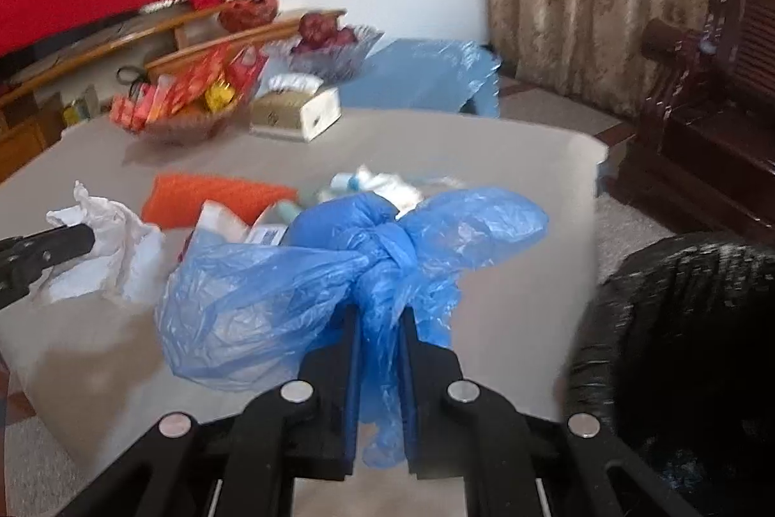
- Check which of the knotted blue plastic bag and the tissue box is farther from the camera.
= tissue box
- Give the 3D distance separating the tissue box at (299, 115) and the knotted blue plastic bag at (239, 315). (Unit: mm) Roughly is fine. Number only.
= 453
- What's your best estimate of how long the tissue box is in mm? Roughly is fine. Number only.
= 142
